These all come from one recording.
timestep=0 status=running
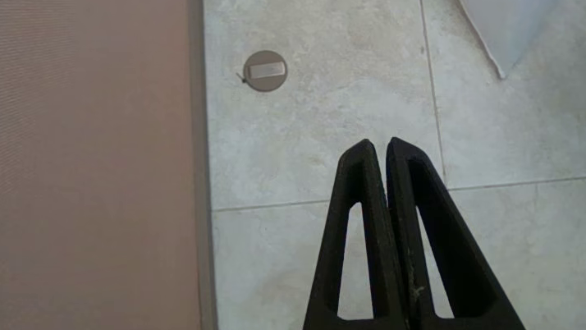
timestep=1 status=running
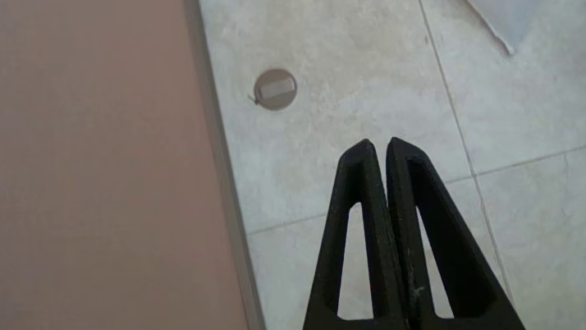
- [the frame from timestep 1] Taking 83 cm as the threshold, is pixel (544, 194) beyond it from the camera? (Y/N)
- N
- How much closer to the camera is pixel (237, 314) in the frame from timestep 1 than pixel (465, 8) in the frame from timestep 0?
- 12.9 cm
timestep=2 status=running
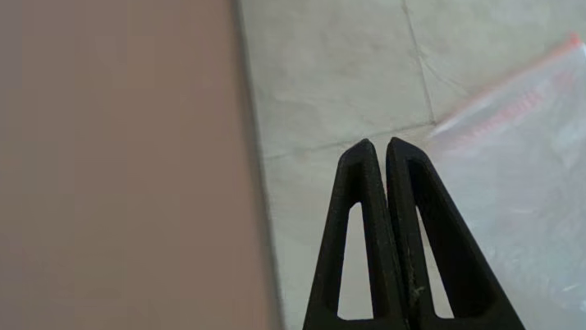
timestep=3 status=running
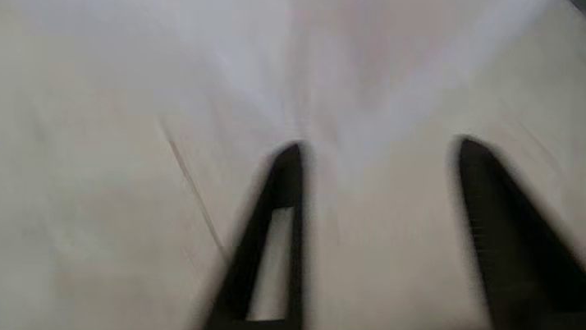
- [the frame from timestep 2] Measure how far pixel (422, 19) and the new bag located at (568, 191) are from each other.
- 40.3 cm
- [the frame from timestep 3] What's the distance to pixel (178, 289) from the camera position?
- 46.2 cm
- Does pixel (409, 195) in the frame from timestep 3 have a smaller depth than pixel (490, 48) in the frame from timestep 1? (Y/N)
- Y
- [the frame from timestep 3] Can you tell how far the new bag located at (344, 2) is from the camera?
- 35.9 cm
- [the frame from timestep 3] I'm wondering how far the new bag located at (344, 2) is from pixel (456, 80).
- 10.8 cm
